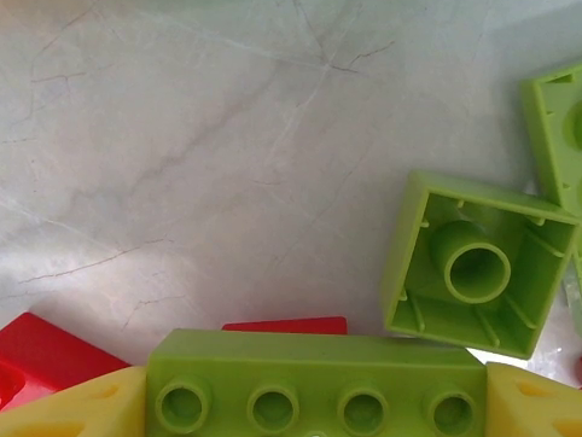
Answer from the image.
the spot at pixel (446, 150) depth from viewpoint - 0.11 metres
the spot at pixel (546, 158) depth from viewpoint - 0.10 metres
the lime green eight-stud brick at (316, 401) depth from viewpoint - 0.08 metres
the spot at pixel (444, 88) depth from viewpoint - 0.11 metres
